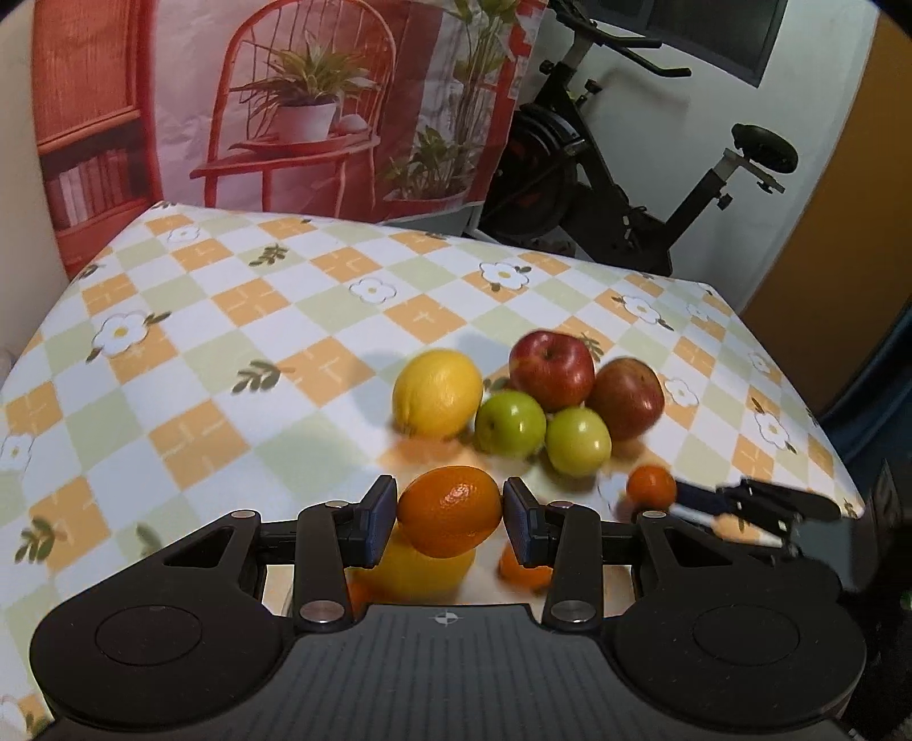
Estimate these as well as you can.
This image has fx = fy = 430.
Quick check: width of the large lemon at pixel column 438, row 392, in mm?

approx. 56mm

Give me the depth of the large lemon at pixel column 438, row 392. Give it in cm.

approx. 25.6cm

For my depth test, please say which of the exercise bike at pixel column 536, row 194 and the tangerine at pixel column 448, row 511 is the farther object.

the exercise bike

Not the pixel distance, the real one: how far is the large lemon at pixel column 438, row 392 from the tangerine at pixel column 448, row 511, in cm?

approx. 12.0cm

